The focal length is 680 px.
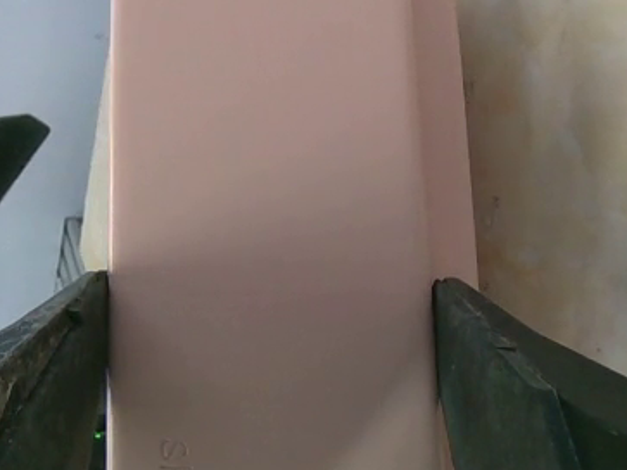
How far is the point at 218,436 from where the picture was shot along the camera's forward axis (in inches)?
5.39

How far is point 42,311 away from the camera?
11.6 cm

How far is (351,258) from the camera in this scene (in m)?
0.137

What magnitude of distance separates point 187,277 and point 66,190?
638mm

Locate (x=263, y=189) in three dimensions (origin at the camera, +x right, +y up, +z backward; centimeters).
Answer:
(-1.0, 0.9, -13.7)

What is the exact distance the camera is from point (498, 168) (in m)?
0.193

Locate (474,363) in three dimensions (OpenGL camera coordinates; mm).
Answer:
(26, -21, -111)

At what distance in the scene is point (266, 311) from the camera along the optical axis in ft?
0.450

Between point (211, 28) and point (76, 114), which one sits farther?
point (76, 114)

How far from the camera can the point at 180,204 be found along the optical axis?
0.138 metres

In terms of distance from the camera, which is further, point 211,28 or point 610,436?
point 211,28

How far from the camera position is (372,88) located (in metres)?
0.139

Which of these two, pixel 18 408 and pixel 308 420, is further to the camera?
pixel 308 420

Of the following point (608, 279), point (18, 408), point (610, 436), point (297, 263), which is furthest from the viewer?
point (608, 279)

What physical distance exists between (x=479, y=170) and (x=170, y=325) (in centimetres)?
10.6

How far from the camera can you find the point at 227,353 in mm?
137

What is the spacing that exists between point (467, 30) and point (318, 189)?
97mm

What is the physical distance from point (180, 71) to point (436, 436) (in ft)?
0.300

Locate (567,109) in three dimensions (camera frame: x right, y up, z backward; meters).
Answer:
(0.065, 0.032, -0.172)

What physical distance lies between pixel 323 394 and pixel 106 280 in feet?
0.161

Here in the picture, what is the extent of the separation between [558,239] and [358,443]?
77 millimetres

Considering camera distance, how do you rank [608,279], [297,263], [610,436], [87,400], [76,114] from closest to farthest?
[610,436] < [87,400] < [297,263] < [608,279] < [76,114]

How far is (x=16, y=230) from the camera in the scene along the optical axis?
0.726 meters
